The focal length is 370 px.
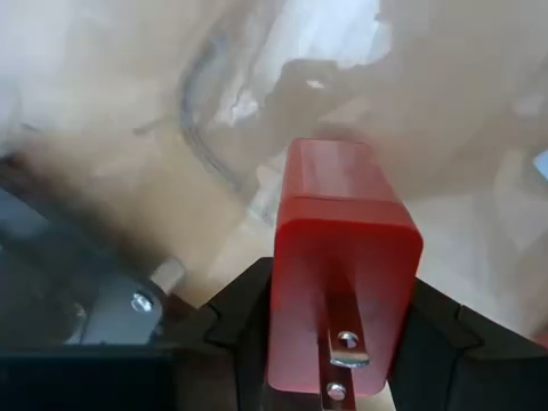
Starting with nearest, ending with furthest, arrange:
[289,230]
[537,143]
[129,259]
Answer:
[289,230]
[537,143]
[129,259]

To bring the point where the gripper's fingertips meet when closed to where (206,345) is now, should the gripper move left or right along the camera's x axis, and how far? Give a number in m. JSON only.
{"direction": "left", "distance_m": 0.024}

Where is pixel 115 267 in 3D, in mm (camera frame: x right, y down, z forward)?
(-72, 29, 171)

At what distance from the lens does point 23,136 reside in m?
0.179

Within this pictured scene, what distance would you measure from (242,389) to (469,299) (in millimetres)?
108

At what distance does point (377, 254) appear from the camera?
68 mm

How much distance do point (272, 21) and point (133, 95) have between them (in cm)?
6.5

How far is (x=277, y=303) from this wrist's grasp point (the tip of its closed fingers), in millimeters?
37

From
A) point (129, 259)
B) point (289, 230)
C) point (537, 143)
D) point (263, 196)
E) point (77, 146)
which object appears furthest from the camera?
point (129, 259)

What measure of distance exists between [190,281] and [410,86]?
13.3 centimetres

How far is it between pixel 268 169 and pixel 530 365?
109 mm

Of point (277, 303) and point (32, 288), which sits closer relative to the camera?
point (277, 303)

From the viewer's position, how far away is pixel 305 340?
0.077 meters

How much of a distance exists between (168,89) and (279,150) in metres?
0.048

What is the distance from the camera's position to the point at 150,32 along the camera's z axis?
0.133 meters

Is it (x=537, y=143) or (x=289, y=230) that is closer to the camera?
(x=289, y=230)

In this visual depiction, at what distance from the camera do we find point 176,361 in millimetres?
37

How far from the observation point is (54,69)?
6.10 inches

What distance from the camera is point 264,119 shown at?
0.133 metres

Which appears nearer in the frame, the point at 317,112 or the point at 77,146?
the point at 317,112

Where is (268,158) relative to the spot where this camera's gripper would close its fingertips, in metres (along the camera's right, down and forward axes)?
(-0.015, -0.038, 0.031)

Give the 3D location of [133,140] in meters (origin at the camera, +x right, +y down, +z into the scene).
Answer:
(-0.060, -0.027, 0.158)

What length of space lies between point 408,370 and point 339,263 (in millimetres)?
29

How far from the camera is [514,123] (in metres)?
0.107

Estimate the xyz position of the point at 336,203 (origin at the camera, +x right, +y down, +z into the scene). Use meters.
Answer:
(0.012, 0.000, 0.073)

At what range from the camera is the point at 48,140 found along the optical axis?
17.5 cm

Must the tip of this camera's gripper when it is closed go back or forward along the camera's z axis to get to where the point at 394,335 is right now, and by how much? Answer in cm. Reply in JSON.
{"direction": "back", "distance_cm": 3.1}
